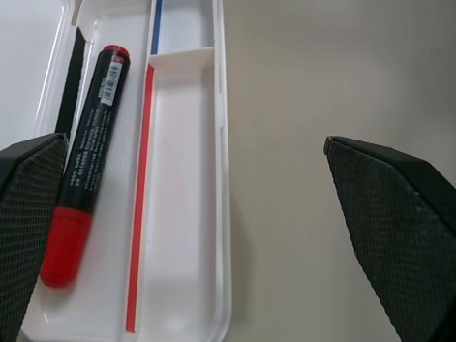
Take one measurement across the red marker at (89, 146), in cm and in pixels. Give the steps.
True size ≈ 11.3 cm
Opposite edges: (55, 287), (114, 46)
Size in the image = √((114 − 55)² + (287 − 46)²) = 248 px
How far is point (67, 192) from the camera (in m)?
0.155
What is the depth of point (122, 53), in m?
0.192
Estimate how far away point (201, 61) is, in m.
0.183
